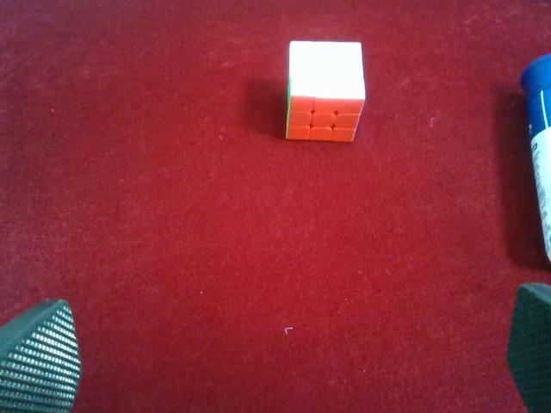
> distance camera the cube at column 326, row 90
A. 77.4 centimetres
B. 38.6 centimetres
B.
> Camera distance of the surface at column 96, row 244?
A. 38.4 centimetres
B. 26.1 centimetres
A.
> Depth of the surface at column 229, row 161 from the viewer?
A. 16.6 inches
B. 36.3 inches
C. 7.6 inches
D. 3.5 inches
A.
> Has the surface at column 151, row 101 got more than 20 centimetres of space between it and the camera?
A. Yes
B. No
A.
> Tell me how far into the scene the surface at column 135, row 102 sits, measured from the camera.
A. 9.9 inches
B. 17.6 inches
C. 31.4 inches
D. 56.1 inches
B.
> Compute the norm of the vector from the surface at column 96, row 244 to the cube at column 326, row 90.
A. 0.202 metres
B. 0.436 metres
A.
